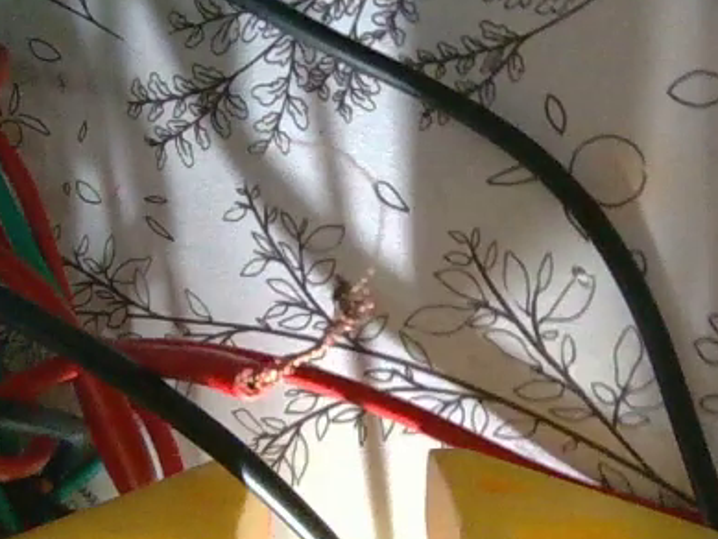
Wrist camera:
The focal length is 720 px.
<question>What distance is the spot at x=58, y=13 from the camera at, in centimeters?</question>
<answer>About 10.8 cm.</answer>
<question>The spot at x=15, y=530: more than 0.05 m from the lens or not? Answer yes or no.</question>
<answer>Yes.</answer>
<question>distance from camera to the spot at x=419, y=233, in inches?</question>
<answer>About 3.8 in.</answer>
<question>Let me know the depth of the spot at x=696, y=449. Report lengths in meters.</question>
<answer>About 0.092 m.</answer>
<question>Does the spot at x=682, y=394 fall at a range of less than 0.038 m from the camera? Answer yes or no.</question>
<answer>No.</answer>
